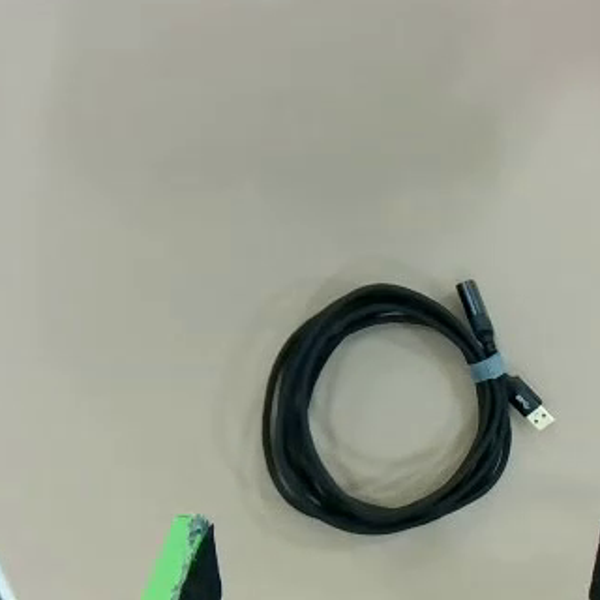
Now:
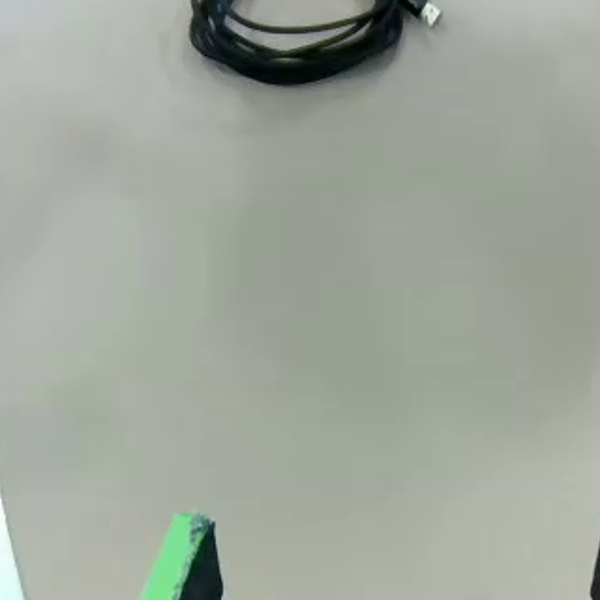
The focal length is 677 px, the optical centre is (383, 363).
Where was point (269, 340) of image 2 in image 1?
[157, 165]
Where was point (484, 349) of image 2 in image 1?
[355, 164]
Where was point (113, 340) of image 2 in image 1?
[12, 178]
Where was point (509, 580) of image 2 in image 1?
[387, 371]
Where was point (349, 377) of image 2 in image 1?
[232, 194]
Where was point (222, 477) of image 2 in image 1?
[119, 293]
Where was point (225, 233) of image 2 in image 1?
[113, 72]
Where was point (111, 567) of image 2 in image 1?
[23, 390]
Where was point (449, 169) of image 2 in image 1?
[320, 7]
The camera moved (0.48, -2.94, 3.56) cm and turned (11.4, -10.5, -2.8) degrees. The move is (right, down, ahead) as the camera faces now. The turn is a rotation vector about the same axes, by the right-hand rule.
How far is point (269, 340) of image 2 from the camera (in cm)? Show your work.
Match in image 1: (157, 165)
Lens distortion: too large to triangulate
Depth ≈ 34.8 cm
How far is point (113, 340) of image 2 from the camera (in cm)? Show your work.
Match in image 1: (12, 178)
Lens distortion: too large to triangulate
Depth ≈ 34.4 cm
